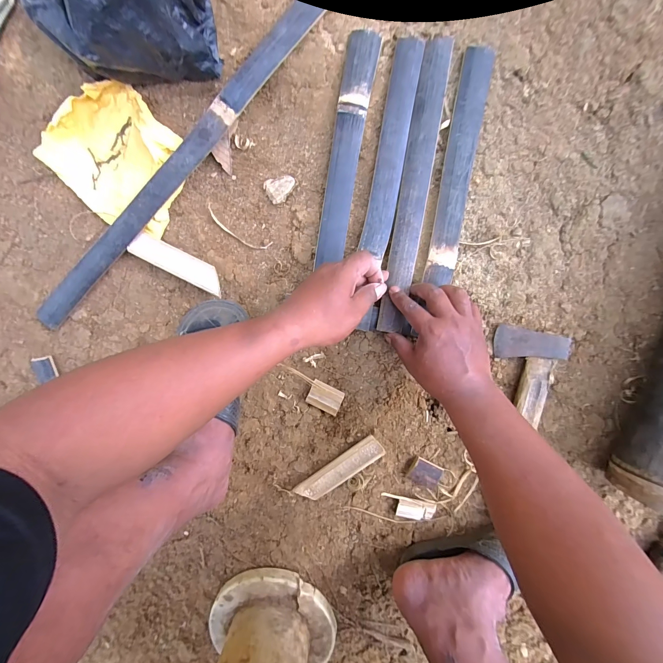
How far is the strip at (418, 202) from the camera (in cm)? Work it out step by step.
Edges: (440, 37), (390, 331)
True size ≈ 37.4 cm
Size in the image = √((440 - 390)² + (331 - 37)²) = 298 px
Focal length ≈ 310 px
Distance from the camera = focal length × true size / size in the image = 310 × 37.4 / 298 = 38.9 cm
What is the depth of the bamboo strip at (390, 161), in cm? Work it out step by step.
Edges: (412, 38), (372, 253)
True size ≈ 27.5 cm
Size in the image = √((412 - 372)² + (253 - 38)²) = 219 px
Distance from the camera = focal length × true size / size in the image = 310 × 27.5 / 219 = 38.9 cm
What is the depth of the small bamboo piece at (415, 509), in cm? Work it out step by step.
Edges: (396, 506), (435, 513)
True size ≈ 5.9 cm
Size in the image = √((435 - 396)² + (513 - 506)²) = 40 px
Distance from the camera = focal length × true size / size in the image = 310 × 5.9 / 40 = 45.7 cm
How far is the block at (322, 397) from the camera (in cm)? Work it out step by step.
Edges: (309, 389), (341, 405)
True size ≈ 5.2 cm
Size in the image = √((341 - 309)² + (405 - 389)²) = 36 px
Distance from the camera = focal length × true size / size in the image = 310 × 5.2 / 36 = 44.8 cm
